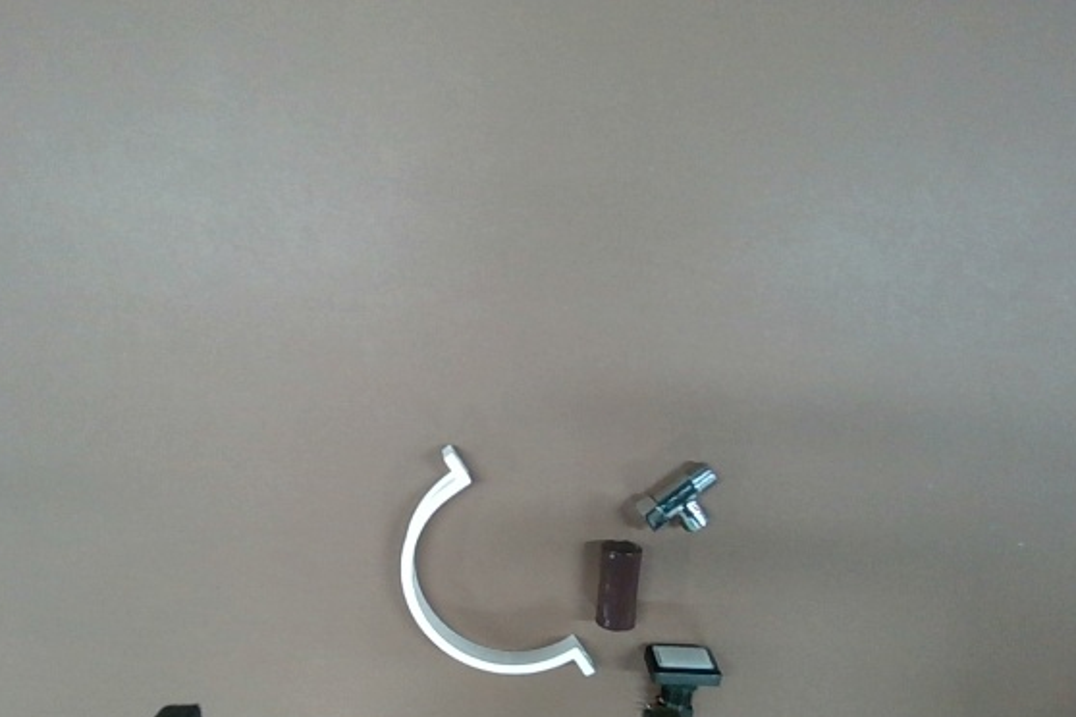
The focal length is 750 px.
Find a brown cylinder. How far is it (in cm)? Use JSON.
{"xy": [619, 583], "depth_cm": 53.9}
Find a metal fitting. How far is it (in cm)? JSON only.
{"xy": [679, 498], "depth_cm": 52.7}
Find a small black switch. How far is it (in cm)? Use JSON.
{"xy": [683, 667], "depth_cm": 54.8}
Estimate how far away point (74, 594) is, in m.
0.572
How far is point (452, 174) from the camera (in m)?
0.498
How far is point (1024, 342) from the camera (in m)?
0.519
